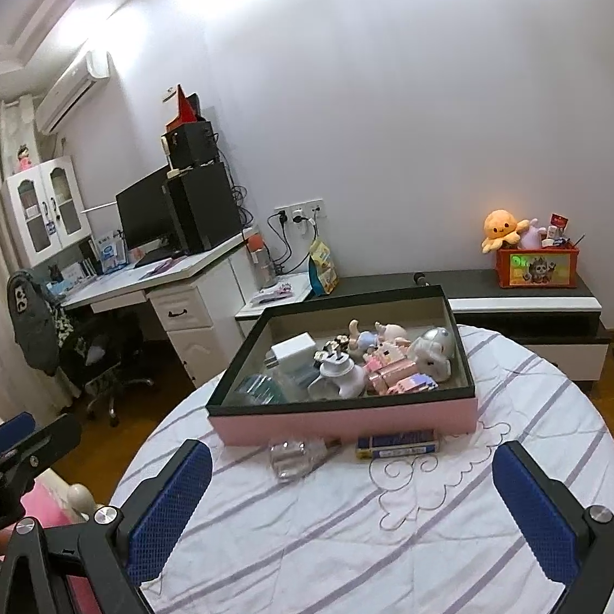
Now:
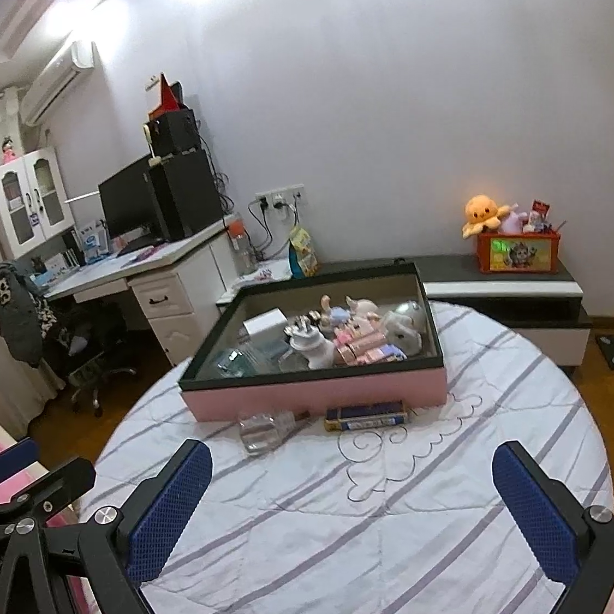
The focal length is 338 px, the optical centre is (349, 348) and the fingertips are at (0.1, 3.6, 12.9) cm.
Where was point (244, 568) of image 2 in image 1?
[277, 595]
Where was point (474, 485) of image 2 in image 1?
[503, 514]
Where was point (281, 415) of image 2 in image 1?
[312, 442]
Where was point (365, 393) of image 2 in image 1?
[397, 422]
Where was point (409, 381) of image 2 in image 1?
[440, 410]
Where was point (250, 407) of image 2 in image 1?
[281, 434]
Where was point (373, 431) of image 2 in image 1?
[405, 459]
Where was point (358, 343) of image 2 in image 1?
[389, 370]
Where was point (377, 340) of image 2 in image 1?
[408, 368]
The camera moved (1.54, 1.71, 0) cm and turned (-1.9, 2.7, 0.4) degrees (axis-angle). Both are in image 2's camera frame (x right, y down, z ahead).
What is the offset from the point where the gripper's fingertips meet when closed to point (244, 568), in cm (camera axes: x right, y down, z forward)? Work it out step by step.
Same point in image 1: (277, 595)
Lens distortion: too large to triangulate
Depth ≈ 20.9 cm
Right of the camera ≈ -8.0 cm
Down from the camera ≈ 16.8 cm
Offset = (right, down, depth) - fingertips = (-8.0, 16.8, 20.9) - (0.1, 3.6, 12.9) = (-8.1, 13.2, 8.0) cm
If I closed now, would that point be between the fingertips? no
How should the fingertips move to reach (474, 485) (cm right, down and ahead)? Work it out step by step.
Same point in image 1: (503, 514)
Lens distortion: too large to triangulate
Depth ≈ 23.7 cm
Right of the camera ≈ 9.8 cm
Down from the camera ≈ 10.8 cm
Offset = (right, down, depth) - fingertips = (9.8, 10.8, 23.7) - (0.1, 3.6, 12.9) = (9.7, 7.2, 10.8) cm
If I closed now, would that point be between the fingertips? no
